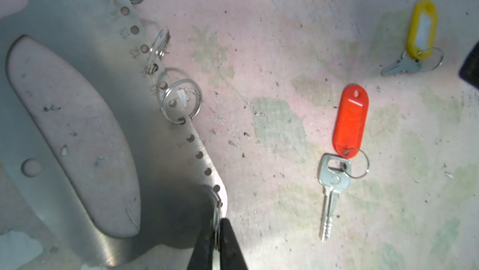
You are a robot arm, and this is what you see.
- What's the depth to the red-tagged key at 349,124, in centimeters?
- 12.6 cm.
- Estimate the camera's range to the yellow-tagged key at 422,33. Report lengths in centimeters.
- 14.7 cm.
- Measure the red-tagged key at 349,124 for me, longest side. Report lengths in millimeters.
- 49 mm.
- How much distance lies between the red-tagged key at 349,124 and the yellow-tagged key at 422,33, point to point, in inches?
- 4.0 in.
